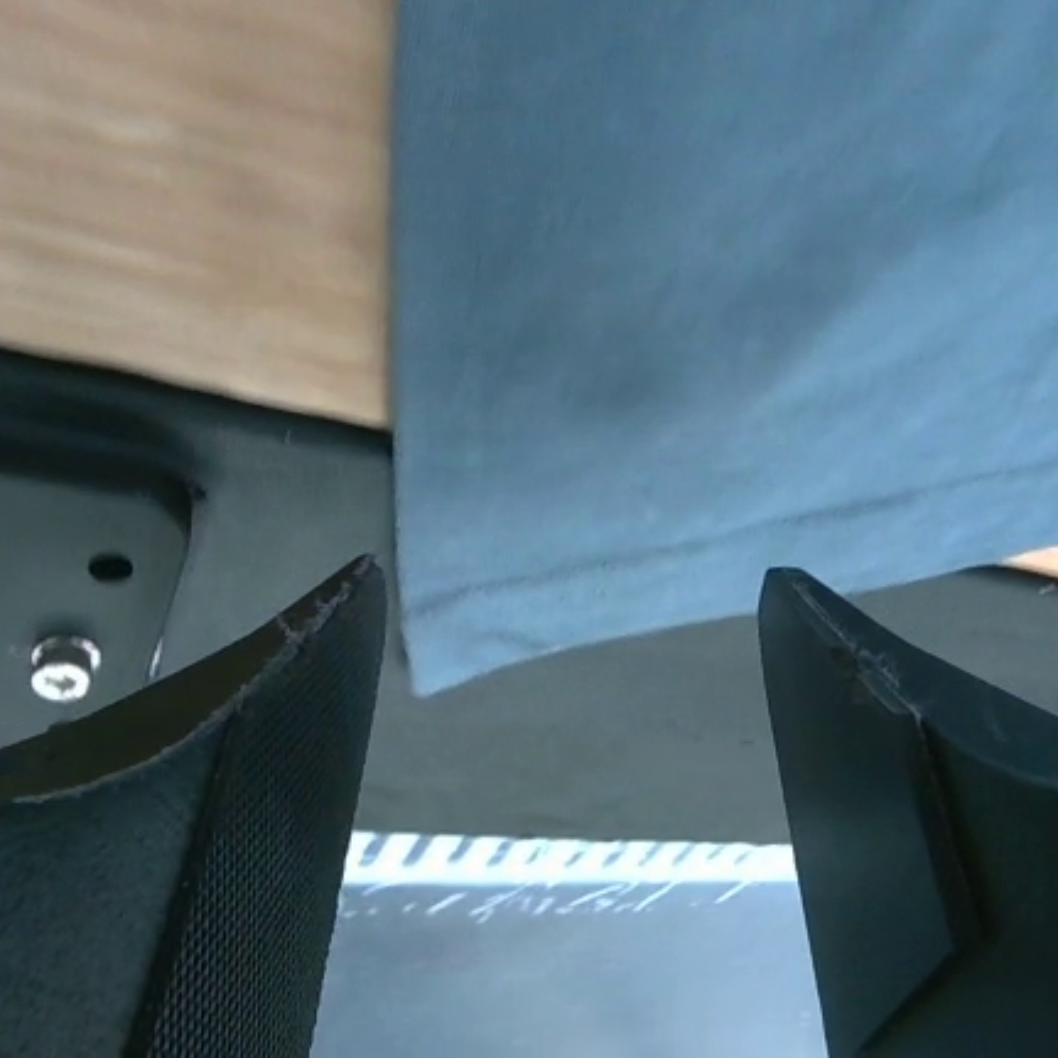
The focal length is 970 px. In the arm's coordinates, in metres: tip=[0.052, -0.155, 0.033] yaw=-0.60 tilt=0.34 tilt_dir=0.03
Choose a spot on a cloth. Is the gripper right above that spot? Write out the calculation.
Cloth: pixel (872, 234)
Spot straight below the gripper: (545, 510)
Offset right in the picture ≈ 0.053 m
Offset up in the picture ≈ 0.045 m
Picture right, in the arm's axes = (cos(yaw), sin(yaw)) = (cos(-0.60), sin(-0.60)) = (0.825, -0.565)
Picture up, in the arm's axes = (-sin(yaw), cos(yaw)) = (0.565, 0.825)
Move = offset right * picture right + offset up * picture up = 0.053 * (0.825, -0.565) + 0.045 * (0.565, 0.825) = (0.069, 0.007) m
Goal = tip + move = (0.052, -0.155) + (0.069, 0.007) = (0.121, -0.148) m
Length of the move = sqrt(0.069^2 + 0.007^2) = 0.069 m
Lined up (within 0.02 m)? 0.069 >= 0.02, so no
